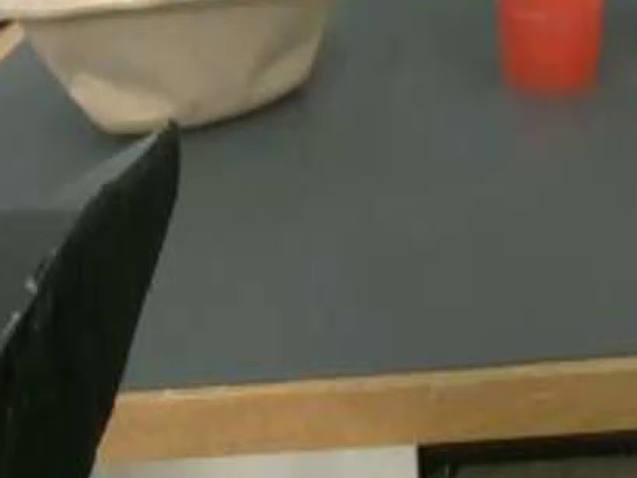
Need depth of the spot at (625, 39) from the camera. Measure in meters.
It's about 0.462 m away.
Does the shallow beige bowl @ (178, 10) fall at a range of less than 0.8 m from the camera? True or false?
True.
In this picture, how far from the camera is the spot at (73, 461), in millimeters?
Estimated at 102 mm.
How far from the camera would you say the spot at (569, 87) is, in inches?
The depth is 16.2 in.
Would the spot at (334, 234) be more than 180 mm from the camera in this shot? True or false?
True.
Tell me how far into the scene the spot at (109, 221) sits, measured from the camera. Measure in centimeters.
10.7 cm, roughly.
